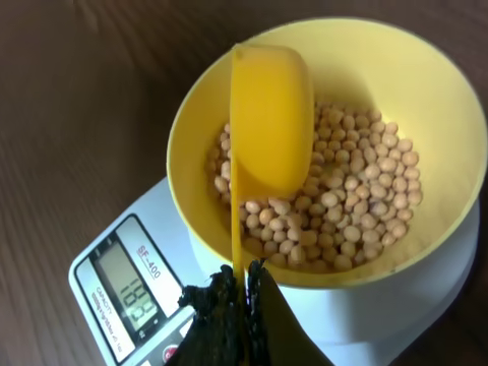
**What depth would a depth sensor at the camera report for the bright yellow scoop at pixel 266,122?
A: 0.110 metres
B: 0.070 metres**
A: 0.110 metres

**How should I move — left/right, up/down — so the gripper aims at the bright yellow scoop at pixel 266,122?
A: 0.011 metres to the right; 0.043 metres up
B: 0.011 metres to the right; 0.043 metres down**
A: 0.011 metres to the right; 0.043 metres up

